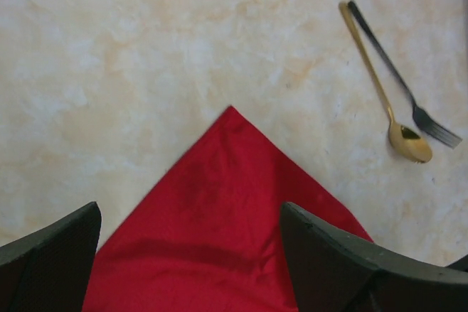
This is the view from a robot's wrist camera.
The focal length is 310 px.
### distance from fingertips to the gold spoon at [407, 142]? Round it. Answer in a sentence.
Measured from the fingertips, the gold spoon at [407, 142] is 32 centimeters away.

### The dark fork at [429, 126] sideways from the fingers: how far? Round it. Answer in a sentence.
The lateral move that lines the hand up with the dark fork at [429, 126] is 29 centimeters right.

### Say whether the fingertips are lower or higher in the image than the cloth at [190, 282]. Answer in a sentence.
The fingertips are higher in the image.

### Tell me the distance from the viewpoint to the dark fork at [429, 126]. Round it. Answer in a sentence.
The distance between the lens and the dark fork at [429, 126] is 37 centimeters.

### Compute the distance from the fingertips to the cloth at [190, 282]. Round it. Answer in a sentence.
From the fingertips, the distance to the cloth at [190, 282] comes to 16 centimeters.

